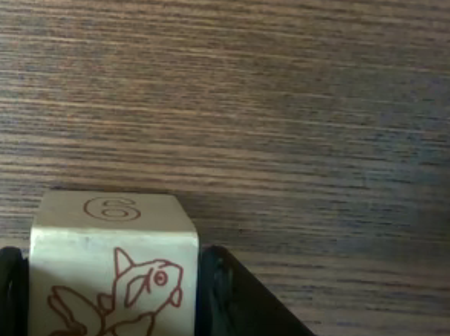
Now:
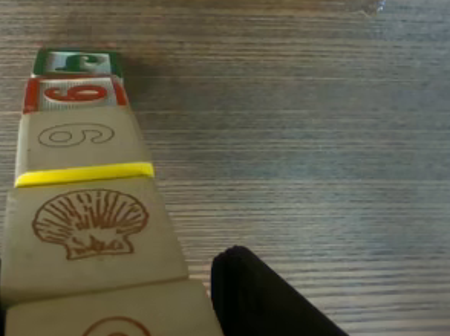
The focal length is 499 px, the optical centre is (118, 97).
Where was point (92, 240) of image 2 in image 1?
moved
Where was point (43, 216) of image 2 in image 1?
moved
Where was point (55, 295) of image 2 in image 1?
moved
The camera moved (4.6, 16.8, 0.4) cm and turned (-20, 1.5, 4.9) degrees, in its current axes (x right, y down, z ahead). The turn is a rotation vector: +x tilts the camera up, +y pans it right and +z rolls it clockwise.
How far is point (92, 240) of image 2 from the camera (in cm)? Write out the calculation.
Match in image 1: it moved, so can't triangulate
Estimated depth ≈ 8.8 cm
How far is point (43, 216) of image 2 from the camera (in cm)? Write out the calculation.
Match in image 1: it moved, so can't triangulate
Estimated depth ≈ 9.3 cm
